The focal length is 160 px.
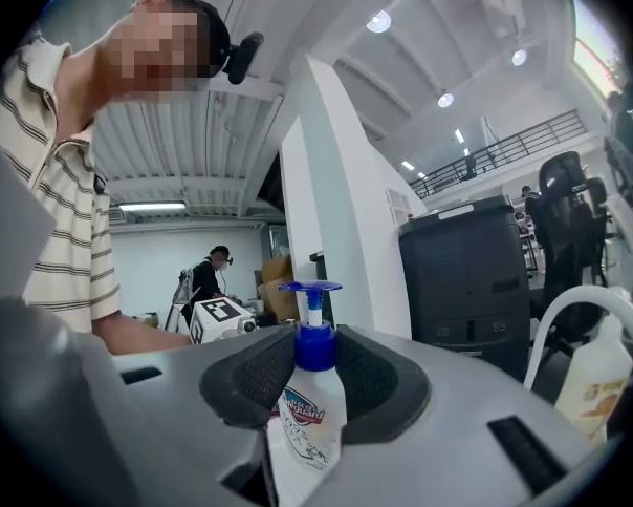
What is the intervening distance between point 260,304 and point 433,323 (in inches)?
58.51

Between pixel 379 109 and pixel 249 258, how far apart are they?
18.104ft

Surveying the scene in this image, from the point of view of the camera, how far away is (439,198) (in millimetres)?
3703

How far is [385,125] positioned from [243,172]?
459.7 centimetres

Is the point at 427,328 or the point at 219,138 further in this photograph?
the point at 219,138

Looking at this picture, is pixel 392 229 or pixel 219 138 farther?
pixel 219 138

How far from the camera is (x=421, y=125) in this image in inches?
140.15

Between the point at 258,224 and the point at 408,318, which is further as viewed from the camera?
the point at 258,224

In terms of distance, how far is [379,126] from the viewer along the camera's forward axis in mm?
3937

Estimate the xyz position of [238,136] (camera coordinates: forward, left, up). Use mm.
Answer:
(1558, 966, 1432)

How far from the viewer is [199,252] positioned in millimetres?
3152

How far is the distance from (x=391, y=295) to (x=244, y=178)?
2.827 m

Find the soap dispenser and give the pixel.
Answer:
(306, 427)

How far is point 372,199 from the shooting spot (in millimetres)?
565

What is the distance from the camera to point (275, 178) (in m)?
2.328

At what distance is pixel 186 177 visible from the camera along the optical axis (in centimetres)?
190.9

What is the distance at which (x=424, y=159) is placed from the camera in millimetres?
4156

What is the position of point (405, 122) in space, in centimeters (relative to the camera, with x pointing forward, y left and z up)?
(370.4, -281.3, 410.4)
